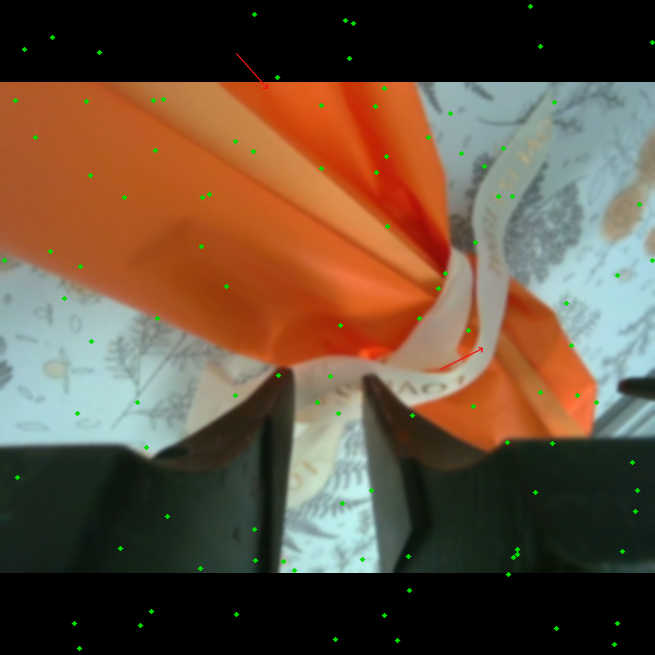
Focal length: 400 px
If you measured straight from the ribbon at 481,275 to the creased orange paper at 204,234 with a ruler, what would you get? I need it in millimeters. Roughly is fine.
Approx. 112 mm
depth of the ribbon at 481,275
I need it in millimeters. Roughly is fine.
Approx. 166 mm
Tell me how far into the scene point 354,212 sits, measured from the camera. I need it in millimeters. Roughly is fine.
Approx. 132 mm
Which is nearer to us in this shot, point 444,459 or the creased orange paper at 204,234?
Point 444,459
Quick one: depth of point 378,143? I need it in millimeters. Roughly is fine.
Approx. 142 mm
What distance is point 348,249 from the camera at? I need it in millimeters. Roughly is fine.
Approx. 135 mm
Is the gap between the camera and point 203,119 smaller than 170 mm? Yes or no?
Yes
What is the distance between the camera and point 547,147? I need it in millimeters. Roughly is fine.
Approx. 211 mm
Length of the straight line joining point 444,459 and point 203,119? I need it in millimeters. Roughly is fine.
Approx. 109 mm
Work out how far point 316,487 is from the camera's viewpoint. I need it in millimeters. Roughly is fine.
Approx. 165 mm
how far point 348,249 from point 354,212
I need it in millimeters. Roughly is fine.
Approx. 12 mm
